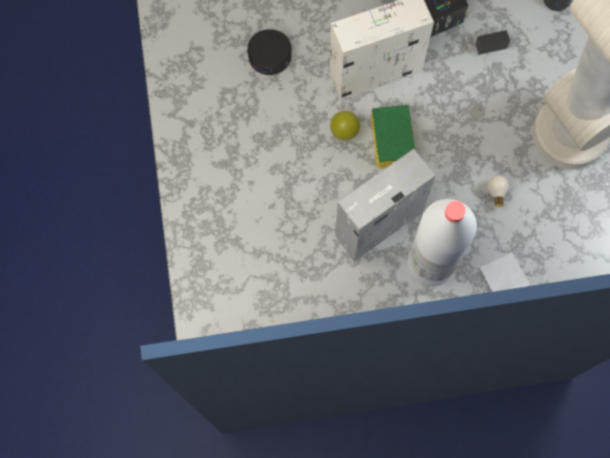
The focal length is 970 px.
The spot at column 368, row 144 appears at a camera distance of 1.82 metres.
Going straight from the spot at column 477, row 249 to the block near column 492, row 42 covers 0.40 metres.
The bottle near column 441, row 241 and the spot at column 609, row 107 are 0.38 metres apart.
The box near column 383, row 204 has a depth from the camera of 1.57 metres.
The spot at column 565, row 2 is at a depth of 1.86 metres.
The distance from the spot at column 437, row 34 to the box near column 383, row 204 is 0.48 metres.
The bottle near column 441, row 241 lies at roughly 1.50 metres from the camera.
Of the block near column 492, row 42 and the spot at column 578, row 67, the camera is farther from the block near column 492, row 42.
